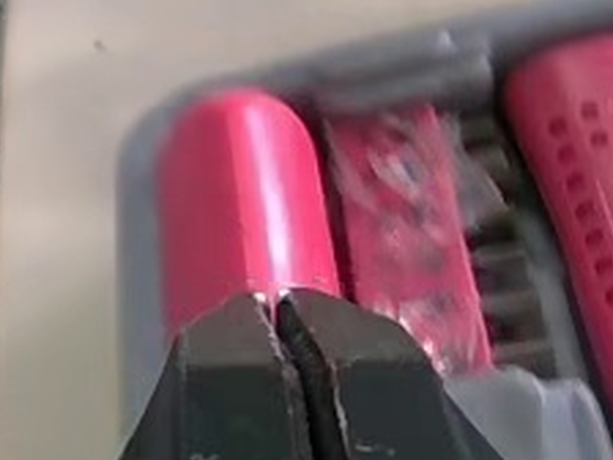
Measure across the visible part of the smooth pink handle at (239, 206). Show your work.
Actual span ≈ 2.3 cm
Edge pixels: (161, 220), (323, 193)
Span in pixels = √((323 − 161)² + (220 − 193)²) = 164 px
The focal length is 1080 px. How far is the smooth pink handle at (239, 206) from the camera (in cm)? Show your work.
Depth = focal length × actual span / span in pixels = 1080 × 2.3 / 164 = 15.1 cm
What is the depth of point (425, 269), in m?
0.144
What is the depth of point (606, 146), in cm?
14.7
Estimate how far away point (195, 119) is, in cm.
15.5
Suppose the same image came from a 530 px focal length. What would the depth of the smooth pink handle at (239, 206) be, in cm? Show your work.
Depth = focal length × actual span / span in pixels = 530 × 2.3 / 164 = 7.4 cm
